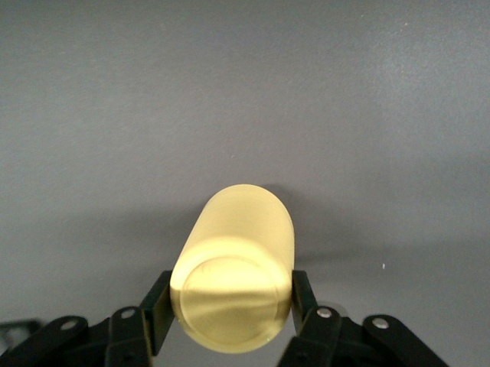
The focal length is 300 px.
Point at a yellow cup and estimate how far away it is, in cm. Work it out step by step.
Position in the image: (230, 282)
Edge pixels: (176, 263), (291, 273)
Size in pixels = √((291 - 176)² + (273 - 263)²) = 115 px
True size ≈ 5.5 cm
Distance = focal length · true size / size in pixels = 300 · 5.5 / 115 = 14.3 cm
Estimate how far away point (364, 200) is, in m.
0.228
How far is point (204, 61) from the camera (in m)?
0.223
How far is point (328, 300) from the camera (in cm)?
24.3
